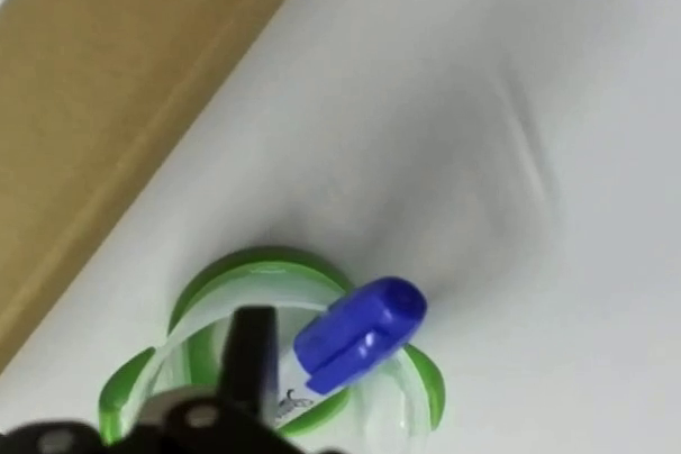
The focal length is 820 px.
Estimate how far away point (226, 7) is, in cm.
19.3
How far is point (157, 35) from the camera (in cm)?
19.2
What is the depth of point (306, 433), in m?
0.311
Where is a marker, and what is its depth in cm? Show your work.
Location: (353, 339)
Edge pixels: (321, 316), (363, 375)
Size in the image = √((363 − 321)² + (375 − 316)²) = 72 px
Physical size ≈ 1.9 cm
Distance = focal length × physical size / size in the image = 820 × 1.9 / 72 = 21.6 cm
